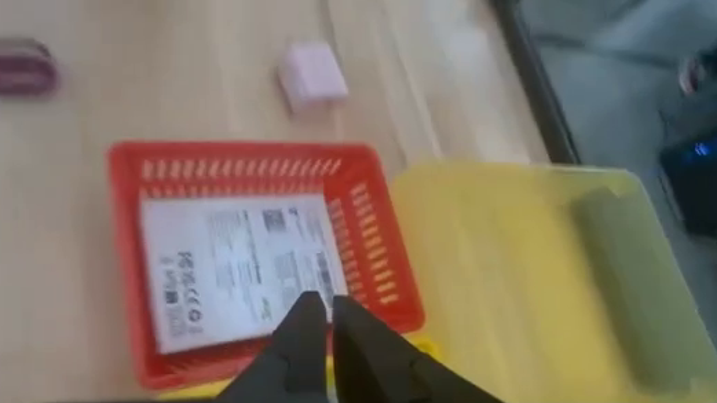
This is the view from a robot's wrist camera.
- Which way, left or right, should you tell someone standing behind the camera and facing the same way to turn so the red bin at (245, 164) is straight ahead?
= left
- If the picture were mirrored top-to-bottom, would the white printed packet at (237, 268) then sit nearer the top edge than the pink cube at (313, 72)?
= yes
